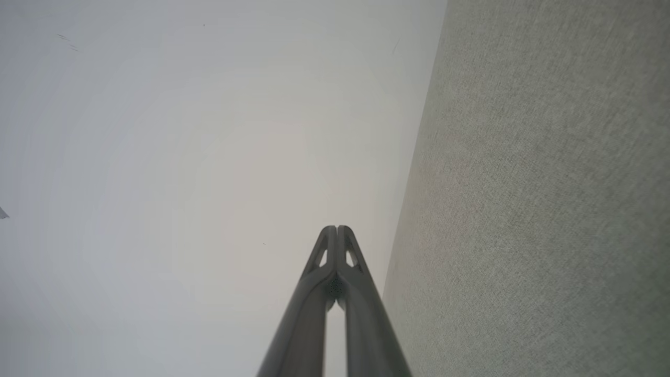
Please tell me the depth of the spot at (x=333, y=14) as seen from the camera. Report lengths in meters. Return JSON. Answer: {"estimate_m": 0.435}
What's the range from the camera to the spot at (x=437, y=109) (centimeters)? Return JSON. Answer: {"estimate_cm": 27.7}
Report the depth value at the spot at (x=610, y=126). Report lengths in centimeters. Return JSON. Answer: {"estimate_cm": 10.9}
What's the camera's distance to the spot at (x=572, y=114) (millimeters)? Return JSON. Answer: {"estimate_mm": 126}
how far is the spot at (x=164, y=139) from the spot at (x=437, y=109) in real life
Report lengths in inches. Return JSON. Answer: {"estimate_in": 18.9}
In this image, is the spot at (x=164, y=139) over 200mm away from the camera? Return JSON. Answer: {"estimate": true}
